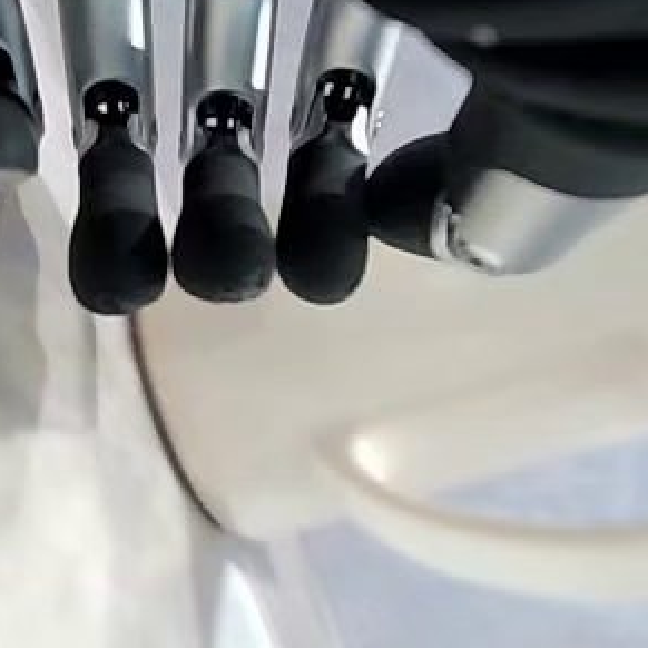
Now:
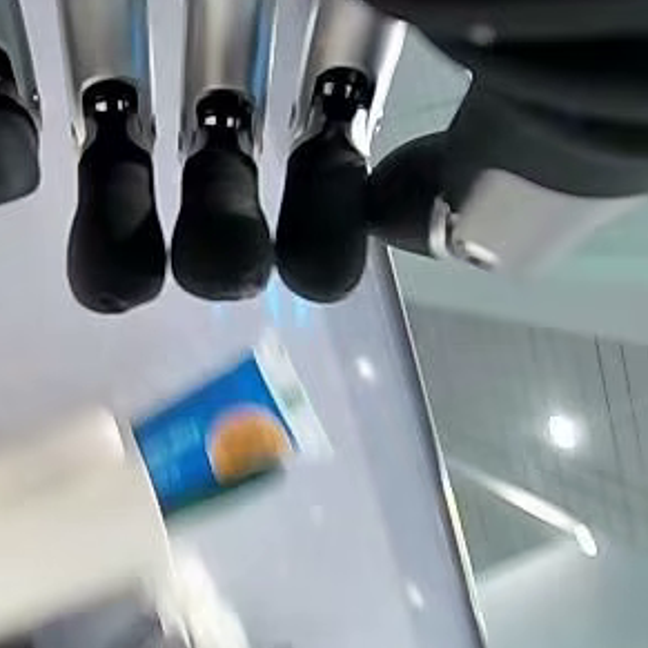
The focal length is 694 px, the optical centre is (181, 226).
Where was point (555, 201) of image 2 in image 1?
on the gripper
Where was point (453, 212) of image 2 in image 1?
on the gripper
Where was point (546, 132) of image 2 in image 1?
on the gripper
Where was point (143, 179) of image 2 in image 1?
on the gripper
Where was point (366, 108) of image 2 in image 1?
on the gripper
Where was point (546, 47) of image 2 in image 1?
on the gripper
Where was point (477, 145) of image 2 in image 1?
on the gripper
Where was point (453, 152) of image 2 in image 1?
on the gripper
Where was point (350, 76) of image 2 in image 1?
on the gripper
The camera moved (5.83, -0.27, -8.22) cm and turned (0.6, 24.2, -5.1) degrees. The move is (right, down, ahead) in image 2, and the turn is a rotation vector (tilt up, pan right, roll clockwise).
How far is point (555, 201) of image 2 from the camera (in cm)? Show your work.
Same point in image 1: it moves with the camera, so can't triangulate
Depth ≈ 9.3 cm
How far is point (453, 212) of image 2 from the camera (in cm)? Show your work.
Same point in image 1: it moves with the camera, so can't triangulate
Depth ≈ 10.9 cm
